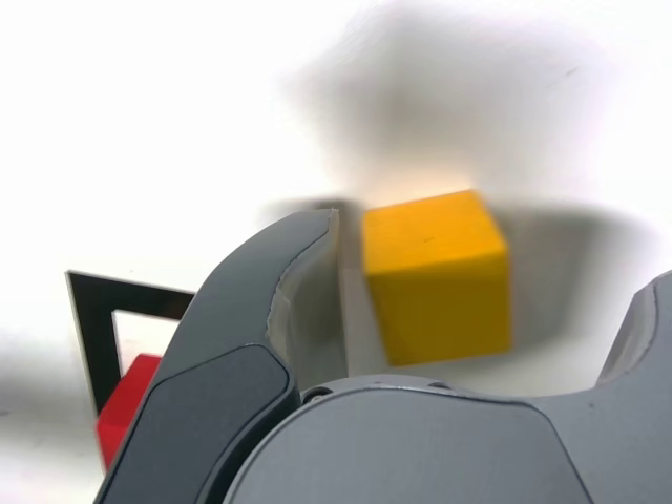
Q1. Width across the yellow cube at (435, 274), please. Roughly is fine.
A1. Approximately 4 cm.

Q2. Give the 3D distance separating the red cube at (126, 405) and the yellow cube at (435, 274). Roughly is fine.
A2. Approximately 14 cm.

Q3. Give me the range from the camera to the red cube at (126, 405). Roughly is fine.
A3. Approximately 17 cm.

